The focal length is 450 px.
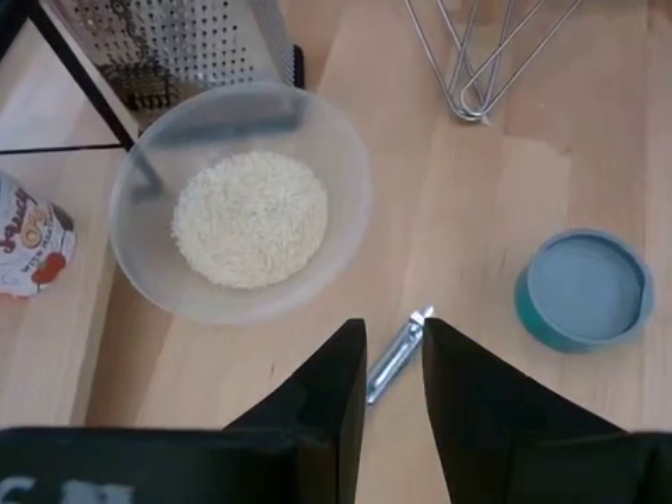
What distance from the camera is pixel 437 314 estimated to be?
0.902 ft

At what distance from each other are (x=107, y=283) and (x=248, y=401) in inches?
4.23

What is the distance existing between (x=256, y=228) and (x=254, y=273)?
3.1cm

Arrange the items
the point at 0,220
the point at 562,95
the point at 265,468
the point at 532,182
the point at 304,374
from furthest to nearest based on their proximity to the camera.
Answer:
the point at 562,95, the point at 532,182, the point at 0,220, the point at 304,374, the point at 265,468

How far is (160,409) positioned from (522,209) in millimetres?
260

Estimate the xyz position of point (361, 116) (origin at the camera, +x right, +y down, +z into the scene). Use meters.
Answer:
(0.019, -0.100, 0.337)

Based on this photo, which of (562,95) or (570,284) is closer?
(570,284)

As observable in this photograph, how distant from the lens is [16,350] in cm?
25.1

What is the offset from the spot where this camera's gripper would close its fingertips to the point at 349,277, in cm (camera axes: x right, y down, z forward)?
(-0.5, -0.3, 18.2)

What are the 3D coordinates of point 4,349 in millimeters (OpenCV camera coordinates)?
(-183, 54, 253)

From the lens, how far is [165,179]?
0.307m

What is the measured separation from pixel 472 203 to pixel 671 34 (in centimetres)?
21.2

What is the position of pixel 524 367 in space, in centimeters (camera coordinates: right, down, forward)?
(10.9, 6.7, 25.7)

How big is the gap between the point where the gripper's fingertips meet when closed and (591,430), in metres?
0.056

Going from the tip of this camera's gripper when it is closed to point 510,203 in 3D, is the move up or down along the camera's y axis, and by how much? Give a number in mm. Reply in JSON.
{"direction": "up", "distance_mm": 52}

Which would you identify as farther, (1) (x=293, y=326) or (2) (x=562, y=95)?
(2) (x=562, y=95)

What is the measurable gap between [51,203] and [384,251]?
0.201 metres

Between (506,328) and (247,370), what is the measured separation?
158 mm

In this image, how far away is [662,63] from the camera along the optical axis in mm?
323

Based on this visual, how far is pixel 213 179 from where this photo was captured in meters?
0.317

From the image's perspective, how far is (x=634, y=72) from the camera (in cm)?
32.3

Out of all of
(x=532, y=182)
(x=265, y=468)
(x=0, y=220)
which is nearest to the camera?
(x=265, y=468)

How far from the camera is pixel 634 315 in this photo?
0.762 feet

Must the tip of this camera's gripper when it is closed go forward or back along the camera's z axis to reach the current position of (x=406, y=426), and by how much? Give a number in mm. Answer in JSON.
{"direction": "forward", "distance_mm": 144}

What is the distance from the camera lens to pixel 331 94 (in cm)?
34.9

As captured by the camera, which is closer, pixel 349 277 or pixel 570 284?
pixel 570 284

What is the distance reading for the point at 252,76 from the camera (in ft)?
0.970
